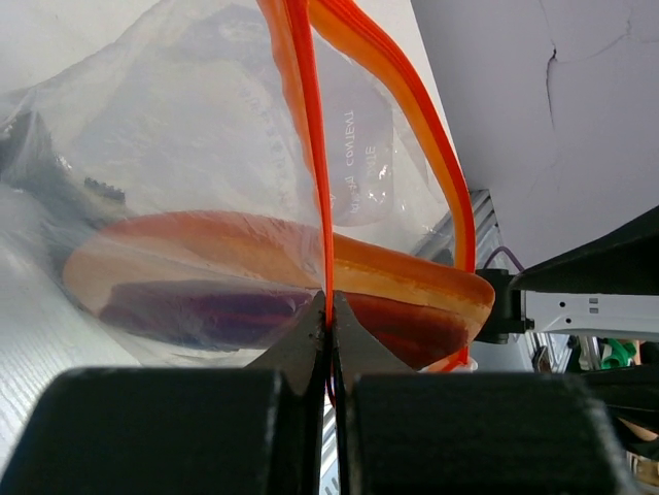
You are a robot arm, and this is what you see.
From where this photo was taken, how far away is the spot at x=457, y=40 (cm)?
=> About 65.4 cm
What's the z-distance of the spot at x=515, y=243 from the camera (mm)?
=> About 774 mm
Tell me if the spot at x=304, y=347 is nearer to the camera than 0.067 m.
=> Nope
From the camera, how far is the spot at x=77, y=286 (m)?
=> About 0.266 m
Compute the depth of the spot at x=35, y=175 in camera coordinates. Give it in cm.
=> About 25.7 cm
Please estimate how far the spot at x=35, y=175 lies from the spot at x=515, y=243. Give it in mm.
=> About 754 mm
